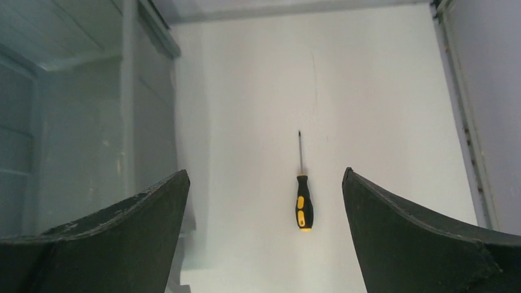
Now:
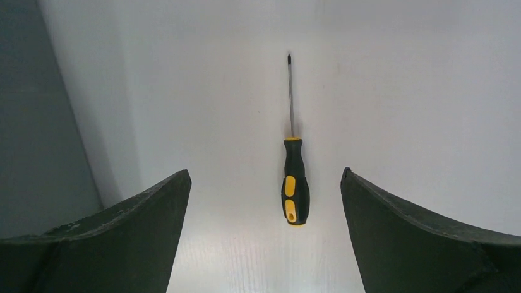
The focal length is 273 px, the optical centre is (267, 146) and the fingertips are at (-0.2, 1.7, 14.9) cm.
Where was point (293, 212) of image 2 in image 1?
[303, 219]
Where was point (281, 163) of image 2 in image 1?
[295, 191]
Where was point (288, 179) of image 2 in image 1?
[300, 198]
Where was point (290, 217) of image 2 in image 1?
[300, 223]
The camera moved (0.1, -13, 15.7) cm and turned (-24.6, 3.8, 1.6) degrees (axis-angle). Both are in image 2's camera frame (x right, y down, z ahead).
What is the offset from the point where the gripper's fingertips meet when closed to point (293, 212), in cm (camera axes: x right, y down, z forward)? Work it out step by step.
Same point in image 1: (303, 219)
Lens distortion: small
Without the rotation = (303, 219) rotated by (24.6, -3.8, -1.6) degrees = (284, 99)
Shift in y = 99 - 212 = -113 px
Pixels from centre = 99 - 146 = -47 px
Depth = (focal length * move down - pixels from centre * move ahead) / shift = (273 * (-13) - (-47) * 15.7) / (-113) = (-3549 - (-737.9)) / (-113) = -2811.1 / (-113) = 24.9 cm
Right of the camera = (x - centre x) * depth / focal length = (293 - 267) * 24.9 / 273 = 2.4 cm
Down from the camera = (y - centre y) * depth / focal length = (212 - 146) * 24.9 / 273 = 6.0 cm
From the fingertips = (right, down, depth) - fingertips = (2.4, 6.0, 24.9) - (-0.2, 1.7, 14.9) = (2.6, 4.3, 10.0) cm
Would closing now pinch that exact spot? no
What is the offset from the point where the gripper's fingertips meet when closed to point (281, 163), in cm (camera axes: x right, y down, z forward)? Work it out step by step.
Same point in image 1: (295, 191)
Lens distortion: small
Without the rotation = (295, 191) rotated by (24.6, -3.8, -1.6) degrees = (277, 71)
Shift in y = 71 - 163 = -92 px
Pixels from centre = 71 - 146 = -75 px
Depth = (focal length * move down - pixels from centre * move ahead) / shift = (273 * (-13) - (-75) * 15.7) / (-92) = (-3549 - (-1177.5)) / (-92) = -2371.5 / (-92) = 25.8 cm
Right of the camera = (x - centre x) * depth / focal length = (281 - 267) * 25.8 / 273 = 1.3 cm
Down from the camera = (y - centre y) * depth / focal length = (163 - 146) * 25.8 / 273 = 1.6 cm
From the fingertips = (right, down, depth) - fingertips = (1.3, 1.6, 25.8) - (-0.2, 1.7, 14.9) = (1.5, -0.1, 10.9) cm
Would closing now pinch that exact spot? no
